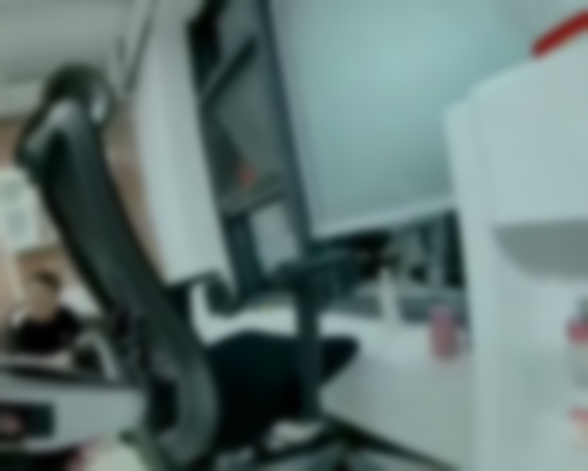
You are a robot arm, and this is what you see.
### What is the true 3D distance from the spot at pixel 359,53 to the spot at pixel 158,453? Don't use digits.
One hundred thirty-one centimetres.

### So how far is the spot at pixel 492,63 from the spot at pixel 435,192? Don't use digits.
Forty-one centimetres.

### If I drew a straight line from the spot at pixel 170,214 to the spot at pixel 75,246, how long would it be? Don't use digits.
One hundred fifty-nine centimetres.

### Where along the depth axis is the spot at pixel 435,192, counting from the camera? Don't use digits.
Ninety-one centimetres.

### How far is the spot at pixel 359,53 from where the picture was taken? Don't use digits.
One hundred six centimetres.

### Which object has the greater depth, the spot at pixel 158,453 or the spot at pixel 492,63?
The spot at pixel 492,63.

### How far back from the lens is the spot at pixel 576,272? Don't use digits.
Fifteen centimetres.

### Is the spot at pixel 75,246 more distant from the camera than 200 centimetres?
No.

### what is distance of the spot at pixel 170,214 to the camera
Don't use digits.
Two hundred twenty-three centimetres.

